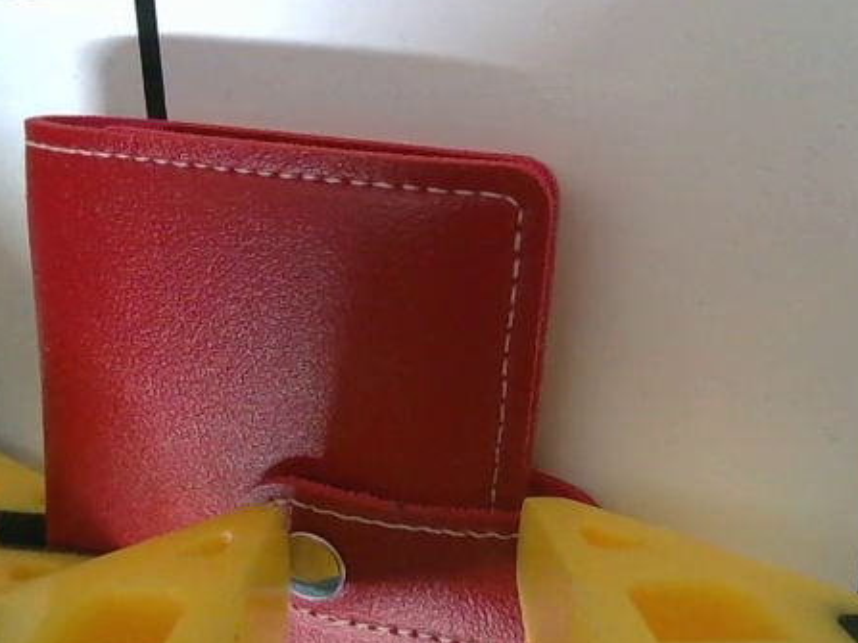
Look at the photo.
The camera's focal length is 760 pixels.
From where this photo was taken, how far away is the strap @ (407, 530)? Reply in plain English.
9.3cm from the camera.
